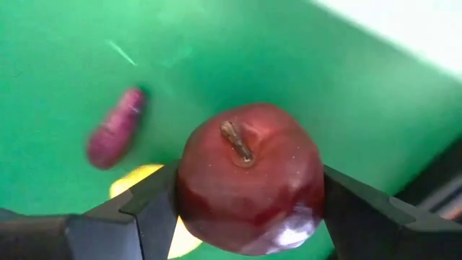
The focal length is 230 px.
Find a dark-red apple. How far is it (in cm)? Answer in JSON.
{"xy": [248, 188], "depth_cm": 8.2}
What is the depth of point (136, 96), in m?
0.134
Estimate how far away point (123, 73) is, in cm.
13.7
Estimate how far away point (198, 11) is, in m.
0.118
